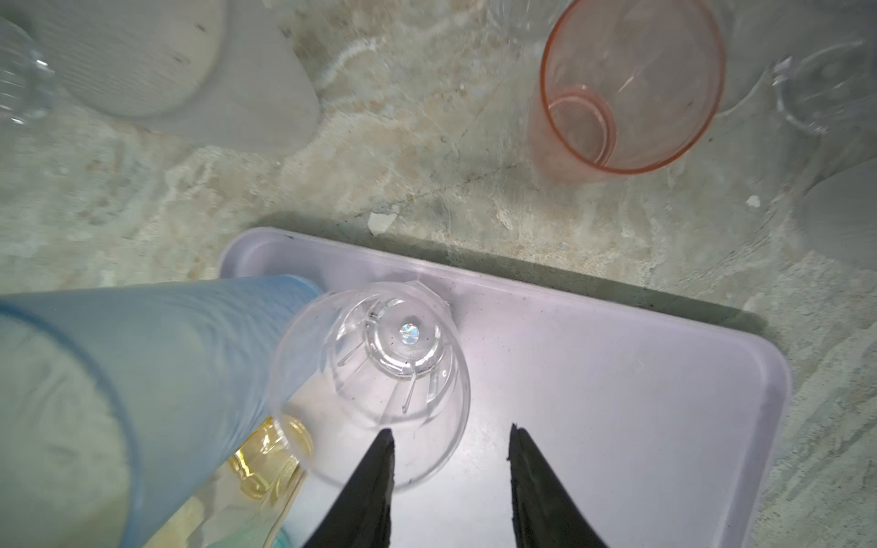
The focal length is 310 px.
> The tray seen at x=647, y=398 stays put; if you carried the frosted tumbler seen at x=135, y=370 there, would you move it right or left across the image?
right
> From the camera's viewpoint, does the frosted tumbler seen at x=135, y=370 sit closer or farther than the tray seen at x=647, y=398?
closer
